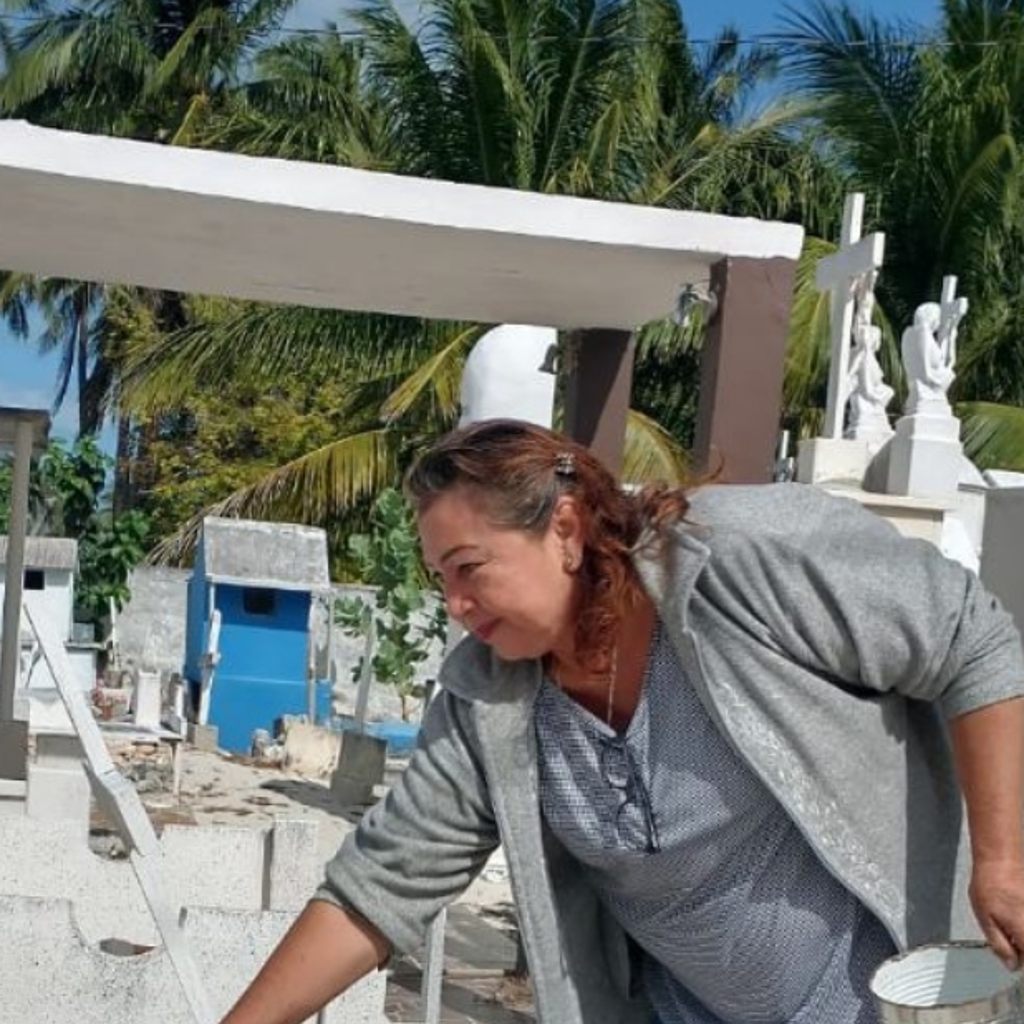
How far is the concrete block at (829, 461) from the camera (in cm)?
868.8
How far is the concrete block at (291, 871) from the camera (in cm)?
469.5
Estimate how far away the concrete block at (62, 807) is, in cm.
658.2
